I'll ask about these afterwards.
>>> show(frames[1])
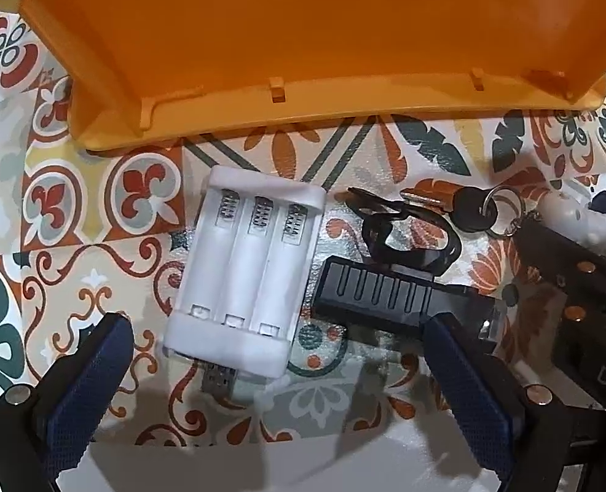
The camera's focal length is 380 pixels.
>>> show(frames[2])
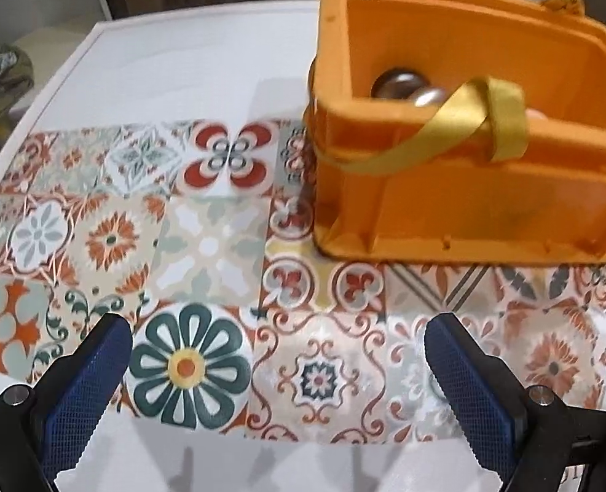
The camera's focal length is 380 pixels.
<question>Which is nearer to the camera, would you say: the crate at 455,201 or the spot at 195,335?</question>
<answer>the crate at 455,201</answer>
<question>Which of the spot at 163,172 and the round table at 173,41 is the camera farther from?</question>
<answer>the round table at 173,41</answer>
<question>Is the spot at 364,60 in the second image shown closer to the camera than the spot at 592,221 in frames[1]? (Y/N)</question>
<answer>N</answer>
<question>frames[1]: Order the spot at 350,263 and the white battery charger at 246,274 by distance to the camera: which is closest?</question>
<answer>the spot at 350,263</answer>
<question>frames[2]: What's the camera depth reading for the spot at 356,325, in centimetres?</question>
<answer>26.6 centimeters</answer>
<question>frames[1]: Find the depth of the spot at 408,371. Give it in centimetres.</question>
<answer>14.8 centimeters</answer>
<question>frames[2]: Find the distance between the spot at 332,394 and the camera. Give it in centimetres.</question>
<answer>24.2 centimeters</answer>
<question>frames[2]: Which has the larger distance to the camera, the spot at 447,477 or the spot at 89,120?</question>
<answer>the spot at 89,120</answer>
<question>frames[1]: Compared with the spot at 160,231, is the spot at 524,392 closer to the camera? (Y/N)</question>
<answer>Y</answer>
